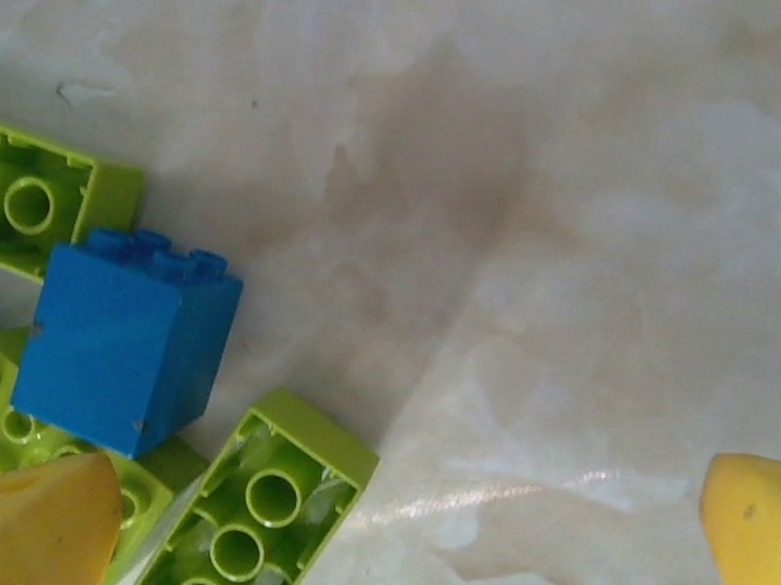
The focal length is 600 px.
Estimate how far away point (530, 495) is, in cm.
14.6
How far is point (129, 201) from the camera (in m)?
0.15
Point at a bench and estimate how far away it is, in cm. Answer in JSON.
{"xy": [650, 195], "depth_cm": 14.0}
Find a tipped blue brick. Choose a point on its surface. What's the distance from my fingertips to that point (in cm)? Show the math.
Where the fingertips would meet: at (412, 485), depth ~ 9.3 cm
Tipped blue brick: at (124, 342), depth ~ 12.6 cm
Forward = object depth - fingertip depth = 12.6 - 9.3 = 3.3 cm
Right of the fingertips ~ -6.1 cm
Down from the fingertips ~ -1.8 cm
Straight-line distance = sqrt(forward**2 + right**2 + down**2) = sqrt(3.3**2 + (-6.1)**2 + (-1.8)**2) = 7.2 cm
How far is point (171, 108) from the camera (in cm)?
15.6
